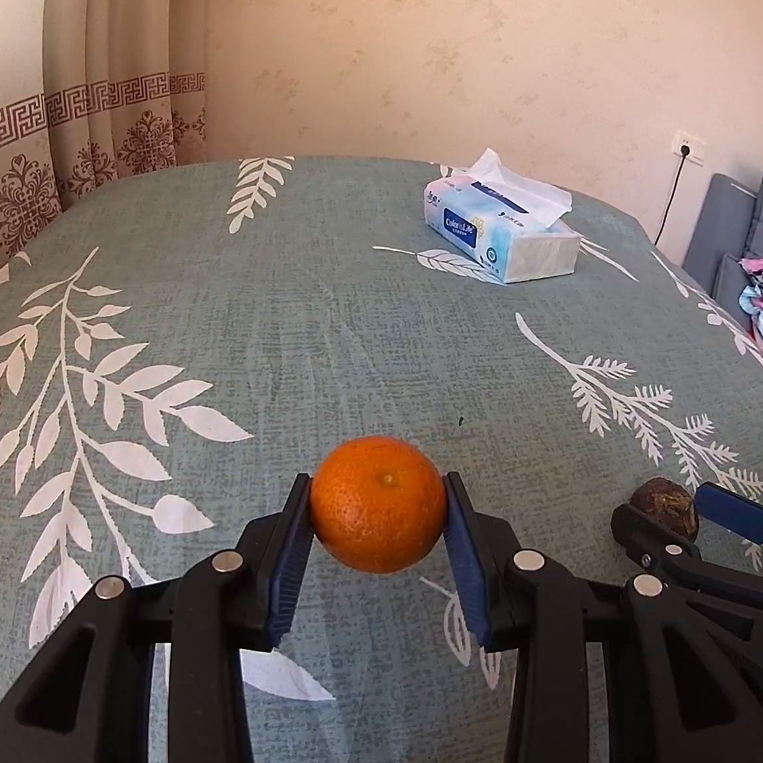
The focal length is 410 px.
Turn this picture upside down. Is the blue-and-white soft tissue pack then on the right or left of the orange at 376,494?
left
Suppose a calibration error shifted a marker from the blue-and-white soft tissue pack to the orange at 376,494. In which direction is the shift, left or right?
left
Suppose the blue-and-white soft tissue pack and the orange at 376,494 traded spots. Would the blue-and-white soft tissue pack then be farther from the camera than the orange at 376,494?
no
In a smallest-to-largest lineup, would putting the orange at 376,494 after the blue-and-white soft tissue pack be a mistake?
yes
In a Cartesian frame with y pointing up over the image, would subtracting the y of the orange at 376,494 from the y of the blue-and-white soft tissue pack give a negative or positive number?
positive
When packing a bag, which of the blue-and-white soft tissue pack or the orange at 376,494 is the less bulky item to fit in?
the orange
